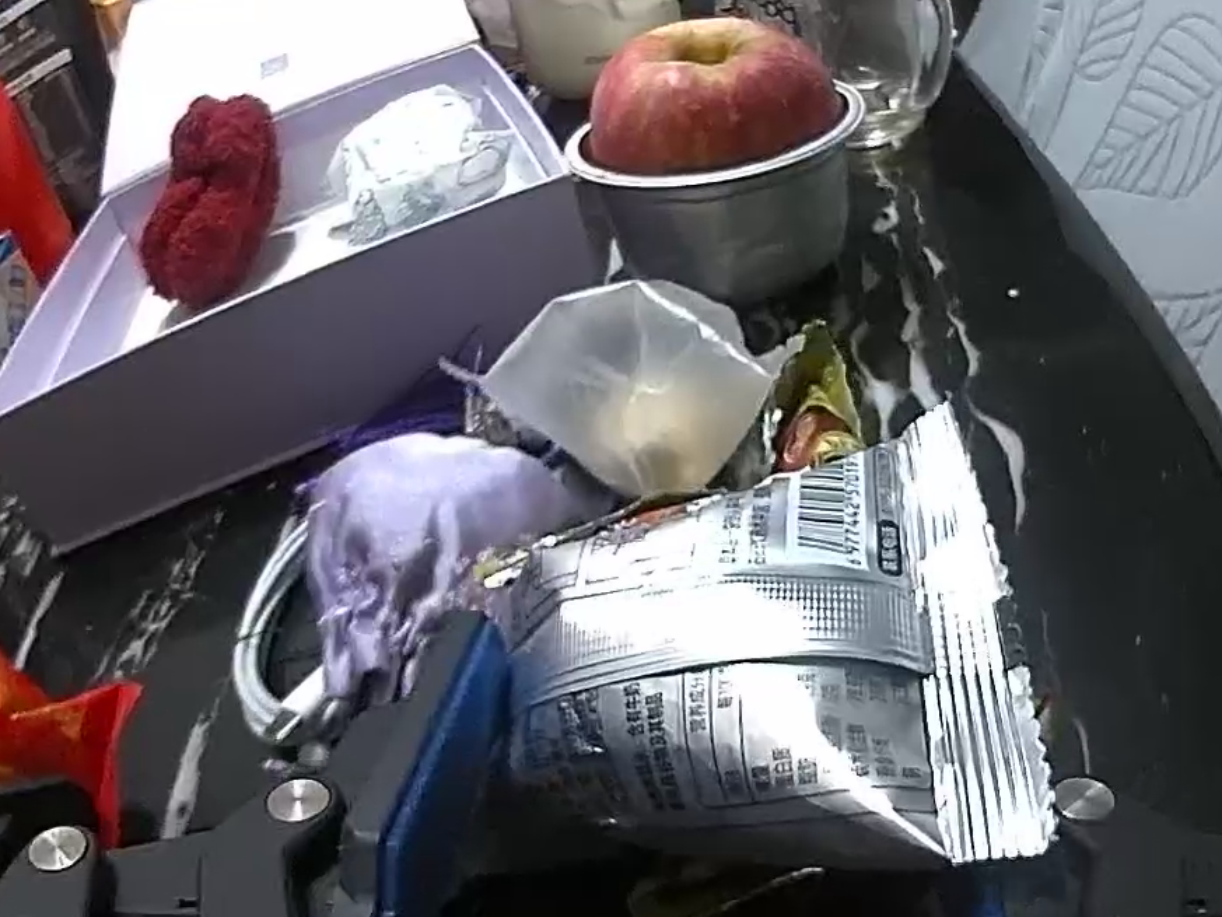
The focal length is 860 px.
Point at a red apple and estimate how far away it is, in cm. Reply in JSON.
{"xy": [720, 93], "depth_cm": 23.1}
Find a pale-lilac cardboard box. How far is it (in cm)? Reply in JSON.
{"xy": [121, 409], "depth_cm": 22.9}
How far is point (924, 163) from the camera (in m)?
0.342
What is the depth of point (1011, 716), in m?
0.084
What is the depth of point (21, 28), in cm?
40.4
